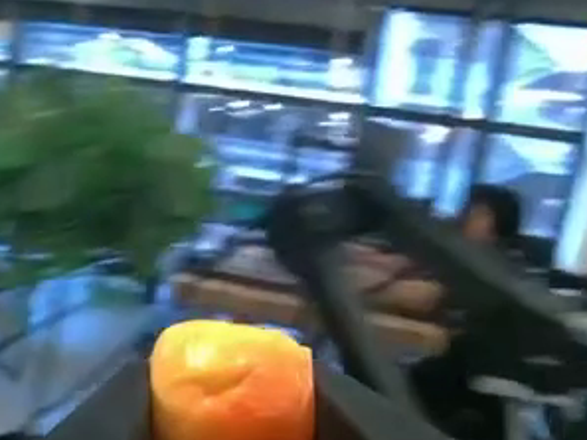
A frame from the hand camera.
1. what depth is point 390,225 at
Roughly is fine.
0.5 m
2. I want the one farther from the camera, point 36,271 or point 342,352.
Point 342,352
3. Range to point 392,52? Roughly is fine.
4.2 m
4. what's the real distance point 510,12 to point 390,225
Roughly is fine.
4.0 m
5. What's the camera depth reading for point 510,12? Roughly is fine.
4.2 m
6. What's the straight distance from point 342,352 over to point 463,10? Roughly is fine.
4.0 m
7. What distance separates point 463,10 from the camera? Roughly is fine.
4.2 m
